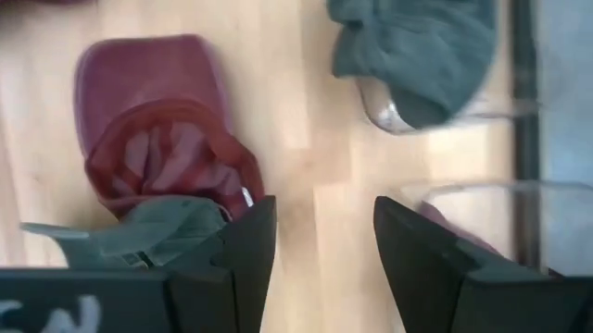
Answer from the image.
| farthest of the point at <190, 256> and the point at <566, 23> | point at <566, 23> |
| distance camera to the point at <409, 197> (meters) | 0.373 |
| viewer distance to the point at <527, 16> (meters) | 0.338 |
